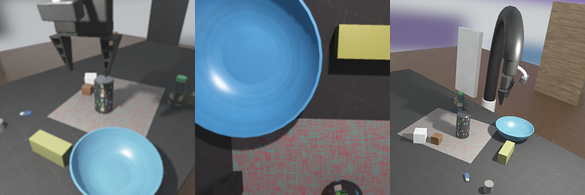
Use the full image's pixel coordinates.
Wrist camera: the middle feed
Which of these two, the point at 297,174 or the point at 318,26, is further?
the point at 297,174

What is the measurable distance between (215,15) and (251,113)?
134mm

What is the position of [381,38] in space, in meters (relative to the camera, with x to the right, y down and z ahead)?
(0.103, -0.069, 0.266)

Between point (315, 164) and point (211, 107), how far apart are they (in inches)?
6.85

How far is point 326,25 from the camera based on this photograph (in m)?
0.31

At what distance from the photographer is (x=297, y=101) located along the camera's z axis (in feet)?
0.96

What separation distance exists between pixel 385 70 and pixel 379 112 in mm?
61

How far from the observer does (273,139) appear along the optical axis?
351 mm

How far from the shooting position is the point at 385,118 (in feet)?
1.09

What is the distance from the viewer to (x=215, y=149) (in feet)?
1.19

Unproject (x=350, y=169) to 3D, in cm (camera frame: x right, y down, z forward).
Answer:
(9.0, 11.1, 35.3)

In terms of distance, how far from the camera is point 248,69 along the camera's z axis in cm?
32.6

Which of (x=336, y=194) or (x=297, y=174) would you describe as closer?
(x=336, y=194)

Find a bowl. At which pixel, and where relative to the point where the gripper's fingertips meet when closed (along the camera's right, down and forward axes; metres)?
[244, 63], offset (-0.081, -0.089, 0.207)

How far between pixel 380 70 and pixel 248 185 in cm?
26.7

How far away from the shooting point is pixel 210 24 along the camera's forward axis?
30.7 centimetres

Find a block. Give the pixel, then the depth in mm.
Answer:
[383,42], 266 mm

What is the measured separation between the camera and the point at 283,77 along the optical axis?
0.32 meters
